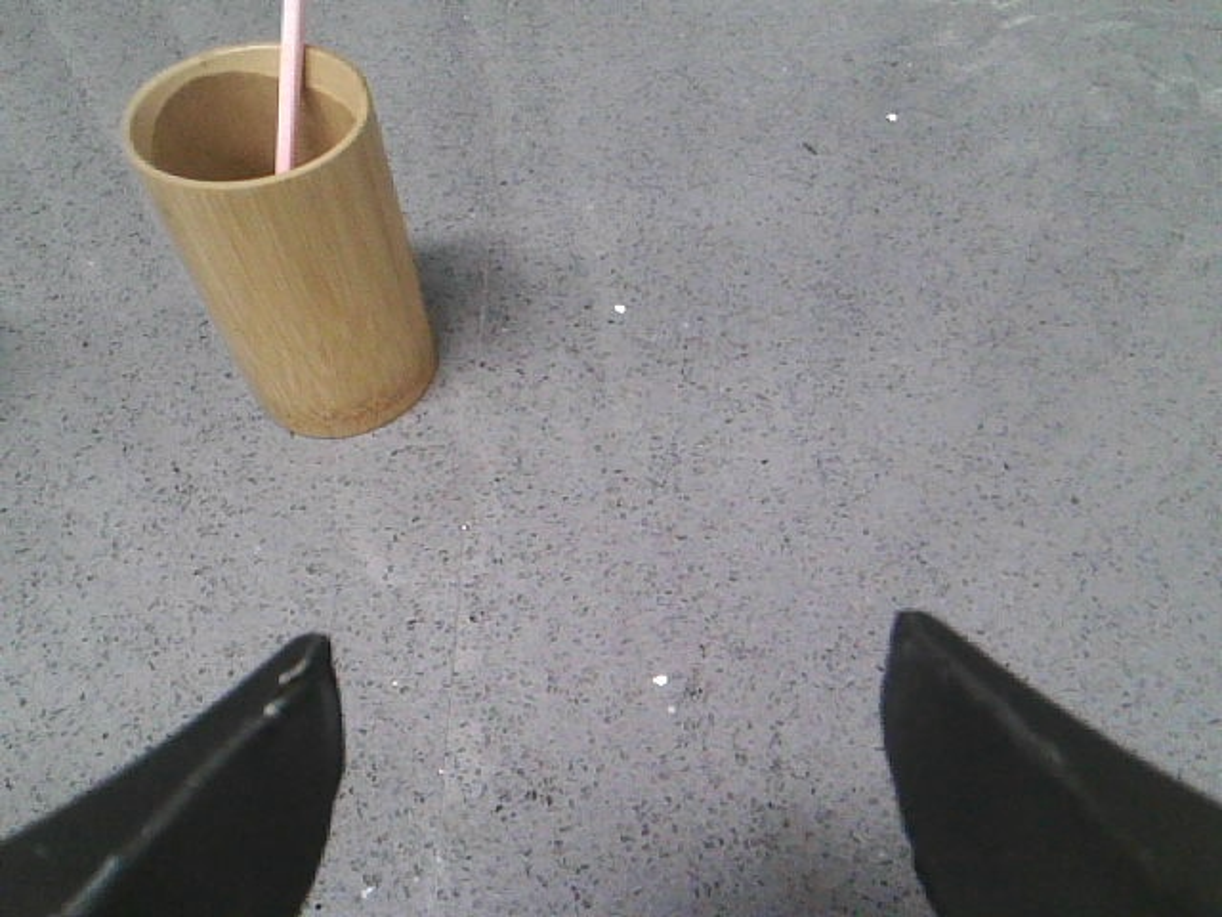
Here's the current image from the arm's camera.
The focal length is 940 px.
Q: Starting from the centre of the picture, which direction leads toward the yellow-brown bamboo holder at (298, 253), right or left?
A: left
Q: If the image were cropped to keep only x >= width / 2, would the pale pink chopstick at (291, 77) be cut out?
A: yes
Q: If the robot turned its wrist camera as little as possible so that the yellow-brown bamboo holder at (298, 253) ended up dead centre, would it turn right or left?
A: left
